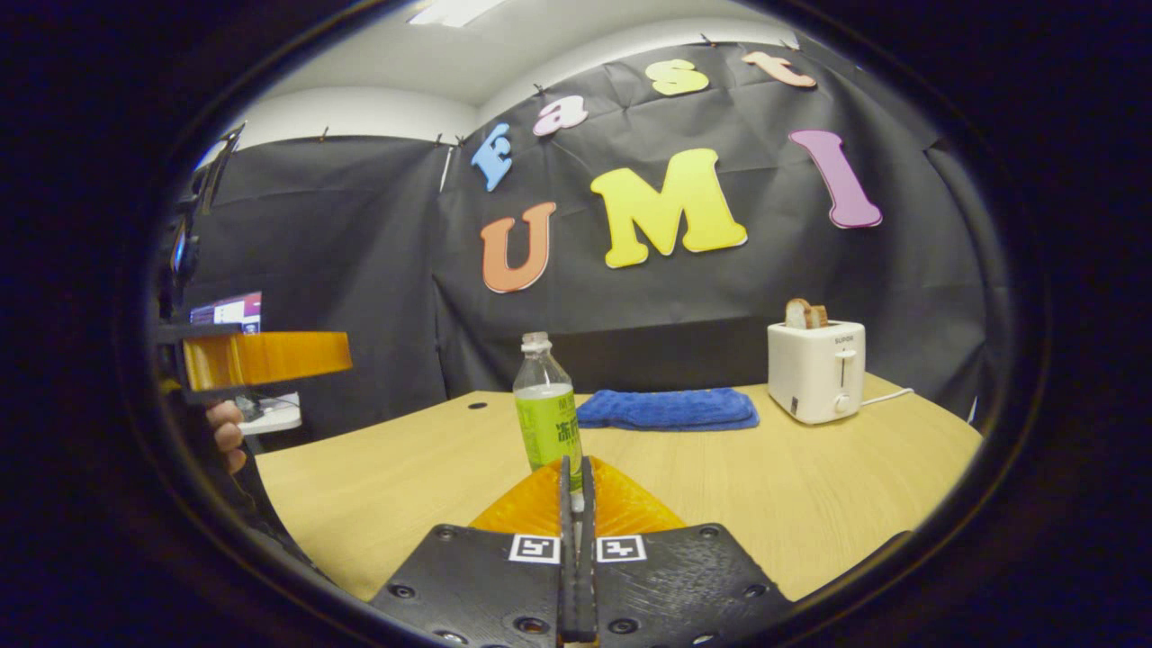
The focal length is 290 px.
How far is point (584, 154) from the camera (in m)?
0.757
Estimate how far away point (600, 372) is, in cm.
72.3
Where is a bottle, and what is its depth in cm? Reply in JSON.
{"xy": [542, 388], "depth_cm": 25.5}
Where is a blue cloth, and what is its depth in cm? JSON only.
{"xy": [697, 410], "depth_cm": 44.4}
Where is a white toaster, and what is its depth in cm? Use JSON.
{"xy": [814, 354], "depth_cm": 29.7}
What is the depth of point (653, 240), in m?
0.645
